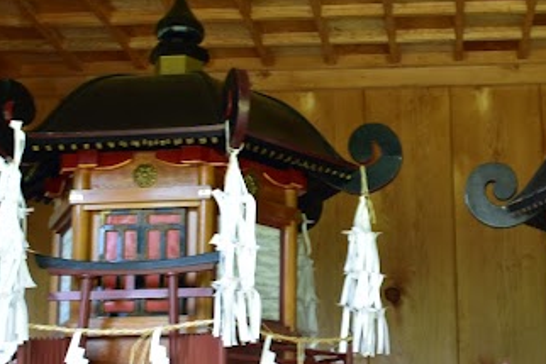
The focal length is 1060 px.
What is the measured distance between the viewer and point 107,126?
4097mm

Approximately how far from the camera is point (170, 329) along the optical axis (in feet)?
11.9

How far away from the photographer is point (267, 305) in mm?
4139

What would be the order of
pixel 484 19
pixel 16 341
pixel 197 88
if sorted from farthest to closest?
pixel 484 19 → pixel 197 88 → pixel 16 341

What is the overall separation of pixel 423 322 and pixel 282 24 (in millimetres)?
2067

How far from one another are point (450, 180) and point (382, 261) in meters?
0.69

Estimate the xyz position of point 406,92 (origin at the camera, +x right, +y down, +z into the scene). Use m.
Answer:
(0.89, -0.60, 7.05)

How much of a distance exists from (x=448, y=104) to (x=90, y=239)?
3.50 meters

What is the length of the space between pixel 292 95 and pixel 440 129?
1.01 metres

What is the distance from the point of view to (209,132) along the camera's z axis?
3.92m

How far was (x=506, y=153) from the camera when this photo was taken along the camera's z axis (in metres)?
6.80

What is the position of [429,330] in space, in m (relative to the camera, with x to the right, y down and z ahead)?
(0.99, 0.94, 6.57)

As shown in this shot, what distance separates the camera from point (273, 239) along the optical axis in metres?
4.28

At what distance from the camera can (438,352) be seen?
653cm

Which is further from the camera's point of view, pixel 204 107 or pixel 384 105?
pixel 384 105

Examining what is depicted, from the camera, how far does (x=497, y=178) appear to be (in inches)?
183

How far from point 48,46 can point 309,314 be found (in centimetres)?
322

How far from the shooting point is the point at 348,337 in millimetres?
4042

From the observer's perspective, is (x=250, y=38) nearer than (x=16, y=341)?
No

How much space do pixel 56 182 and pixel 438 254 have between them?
3.07 m

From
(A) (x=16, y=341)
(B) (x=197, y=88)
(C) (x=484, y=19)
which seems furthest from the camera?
(C) (x=484, y=19)

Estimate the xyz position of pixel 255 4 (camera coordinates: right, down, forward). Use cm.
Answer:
(-9, -105, 643)
